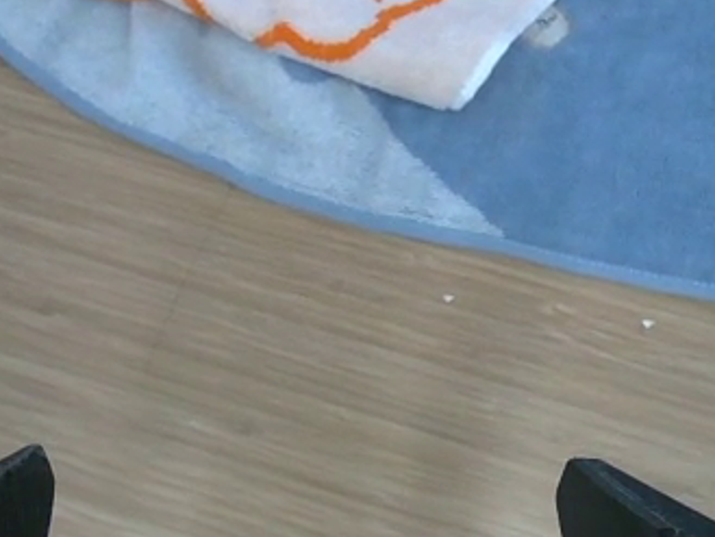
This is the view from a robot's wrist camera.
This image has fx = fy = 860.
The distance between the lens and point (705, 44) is 37.6 cm.
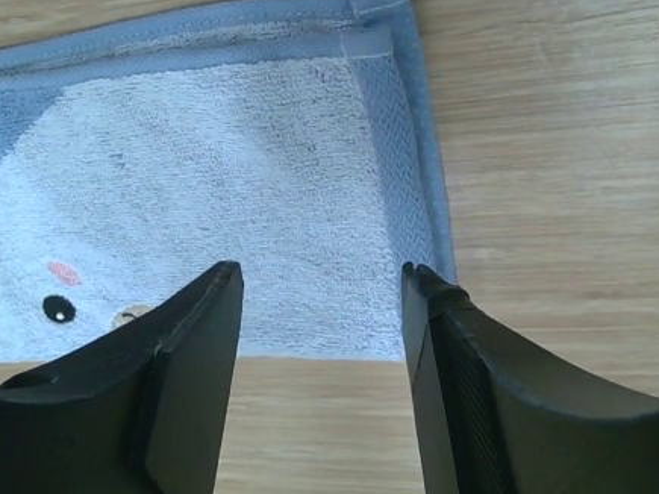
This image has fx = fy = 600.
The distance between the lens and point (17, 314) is 25.7 cm.
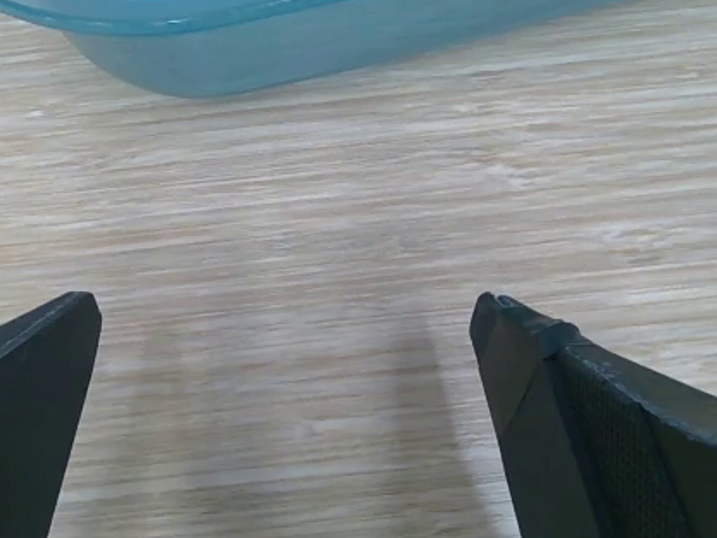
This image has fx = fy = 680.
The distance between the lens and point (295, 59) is 20.2 cm.
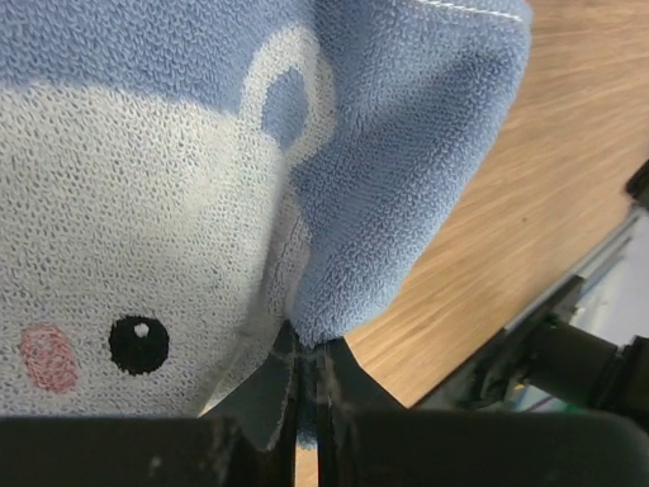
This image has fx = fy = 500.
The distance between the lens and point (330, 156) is 14.5 cm.
